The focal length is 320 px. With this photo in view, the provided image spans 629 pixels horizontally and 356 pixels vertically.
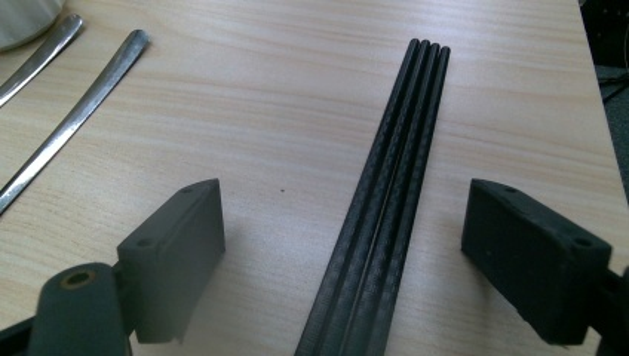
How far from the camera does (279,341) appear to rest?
9.1 centimetres

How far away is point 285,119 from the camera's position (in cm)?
12.9

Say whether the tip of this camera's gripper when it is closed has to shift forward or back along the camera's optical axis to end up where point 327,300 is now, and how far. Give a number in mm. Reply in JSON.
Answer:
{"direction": "back", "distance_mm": 19}

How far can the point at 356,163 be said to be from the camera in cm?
11.8

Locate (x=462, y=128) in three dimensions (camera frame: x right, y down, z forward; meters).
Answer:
(0.058, -0.019, 0.126)

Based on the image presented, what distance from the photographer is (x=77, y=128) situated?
0.13 metres

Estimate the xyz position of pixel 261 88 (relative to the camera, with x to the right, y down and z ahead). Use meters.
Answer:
(-0.022, -0.038, 0.137)

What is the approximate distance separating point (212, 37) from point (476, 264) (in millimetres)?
146

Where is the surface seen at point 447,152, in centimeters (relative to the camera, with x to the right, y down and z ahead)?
(5.0, -0.9, 12.1)

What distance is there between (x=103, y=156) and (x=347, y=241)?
97 mm

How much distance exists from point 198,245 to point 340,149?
6.8 cm

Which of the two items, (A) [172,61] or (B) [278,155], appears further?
(A) [172,61]

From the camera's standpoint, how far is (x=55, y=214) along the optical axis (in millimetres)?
110

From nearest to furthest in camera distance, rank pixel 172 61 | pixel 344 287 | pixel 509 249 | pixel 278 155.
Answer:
pixel 509 249, pixel 344 287, pixel 278 155, pixel 172 61

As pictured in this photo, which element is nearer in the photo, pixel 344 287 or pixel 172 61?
pixel 344 287

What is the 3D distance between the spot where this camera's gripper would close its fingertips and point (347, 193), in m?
0.003

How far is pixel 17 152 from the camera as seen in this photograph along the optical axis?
0.12 meters

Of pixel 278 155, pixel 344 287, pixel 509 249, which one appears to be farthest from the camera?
pixel 278 155

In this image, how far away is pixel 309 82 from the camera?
0.14 m

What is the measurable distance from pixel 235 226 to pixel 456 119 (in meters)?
0.09

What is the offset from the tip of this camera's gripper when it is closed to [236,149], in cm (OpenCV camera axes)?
(-3.8, -1.7, 1.0)

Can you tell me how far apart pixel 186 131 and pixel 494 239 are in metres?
0.11

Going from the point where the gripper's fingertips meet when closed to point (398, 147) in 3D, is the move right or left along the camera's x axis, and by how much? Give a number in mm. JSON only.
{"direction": "right", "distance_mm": 22}

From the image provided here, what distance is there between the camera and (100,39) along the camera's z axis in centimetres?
15.4

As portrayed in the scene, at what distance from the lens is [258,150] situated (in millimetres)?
122

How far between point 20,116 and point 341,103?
13.2 cm
